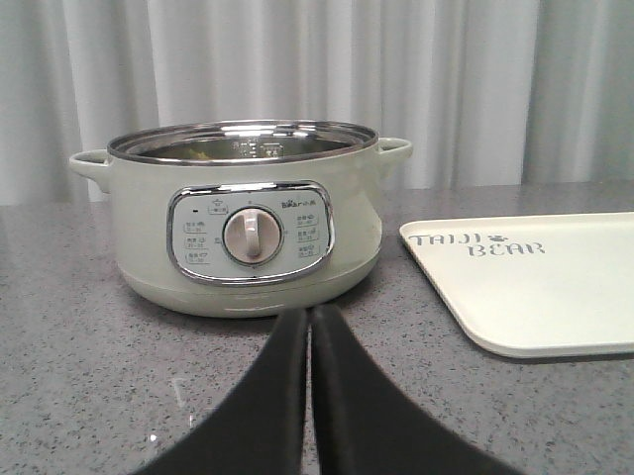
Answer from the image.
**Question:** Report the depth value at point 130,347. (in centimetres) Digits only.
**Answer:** 35.8

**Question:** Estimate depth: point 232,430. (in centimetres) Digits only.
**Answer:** 6.9

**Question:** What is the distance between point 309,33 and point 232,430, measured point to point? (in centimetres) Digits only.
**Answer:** 73.4

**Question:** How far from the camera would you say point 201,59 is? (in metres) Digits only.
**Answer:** 0.737

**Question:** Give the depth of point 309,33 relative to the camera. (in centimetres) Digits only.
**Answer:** 73.7

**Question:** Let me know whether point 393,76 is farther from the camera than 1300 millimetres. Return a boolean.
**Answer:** false

